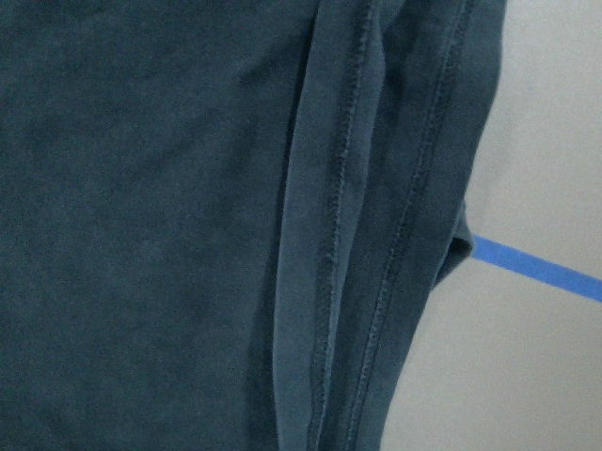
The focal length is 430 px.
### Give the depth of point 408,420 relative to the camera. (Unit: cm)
19.9 centimetres

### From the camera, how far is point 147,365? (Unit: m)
0.175 metres

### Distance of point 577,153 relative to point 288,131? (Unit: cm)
13.0 centimetres

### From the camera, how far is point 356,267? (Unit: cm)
17.9 centimetres

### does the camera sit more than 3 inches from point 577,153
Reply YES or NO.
YES

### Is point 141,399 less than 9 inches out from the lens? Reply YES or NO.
YES

